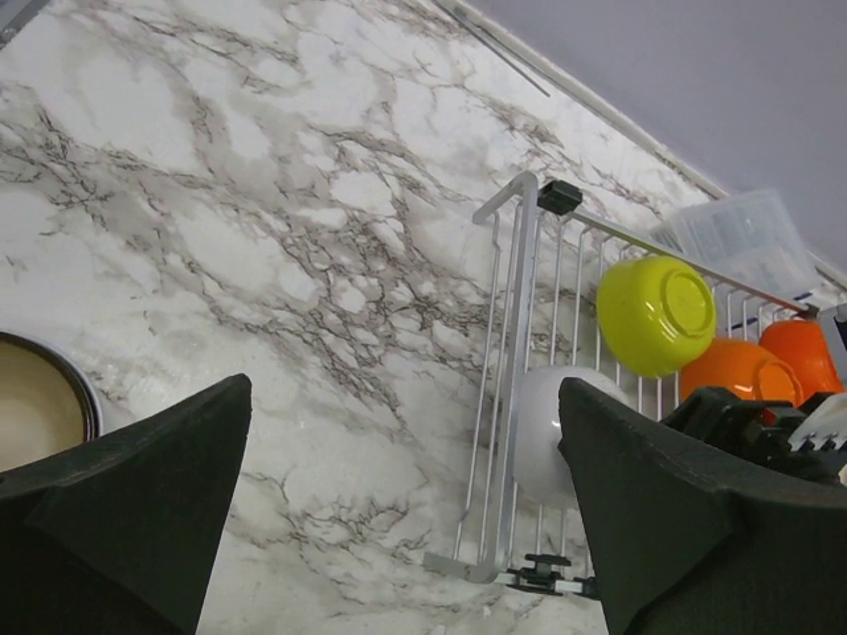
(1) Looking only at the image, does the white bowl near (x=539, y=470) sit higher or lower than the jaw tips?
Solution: lower
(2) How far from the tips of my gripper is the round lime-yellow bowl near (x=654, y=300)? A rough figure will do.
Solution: approx. 339 mm
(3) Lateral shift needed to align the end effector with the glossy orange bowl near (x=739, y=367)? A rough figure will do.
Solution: right: 279 mm
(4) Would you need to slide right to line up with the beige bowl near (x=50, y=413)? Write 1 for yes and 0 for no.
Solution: 0
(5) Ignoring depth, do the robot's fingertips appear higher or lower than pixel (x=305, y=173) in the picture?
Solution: lower
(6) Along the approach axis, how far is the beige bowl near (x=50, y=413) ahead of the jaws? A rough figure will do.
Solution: approx. 63 mm
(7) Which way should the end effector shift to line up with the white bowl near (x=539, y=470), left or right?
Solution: right
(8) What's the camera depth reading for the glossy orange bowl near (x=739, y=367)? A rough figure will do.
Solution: approx. 450 mm
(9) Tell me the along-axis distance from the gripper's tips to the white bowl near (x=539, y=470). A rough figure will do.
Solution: approx. 57 mm
